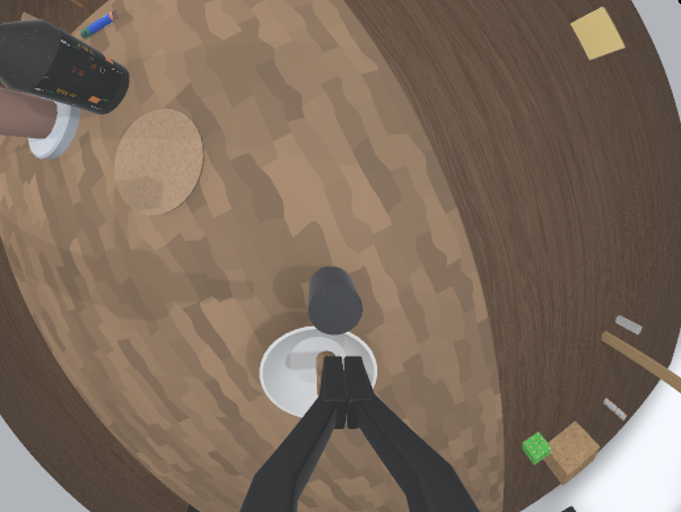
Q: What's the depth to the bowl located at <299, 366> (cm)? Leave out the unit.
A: 25.3
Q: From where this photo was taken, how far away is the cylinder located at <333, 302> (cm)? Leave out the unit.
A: 19.1
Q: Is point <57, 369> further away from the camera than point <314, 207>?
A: yes
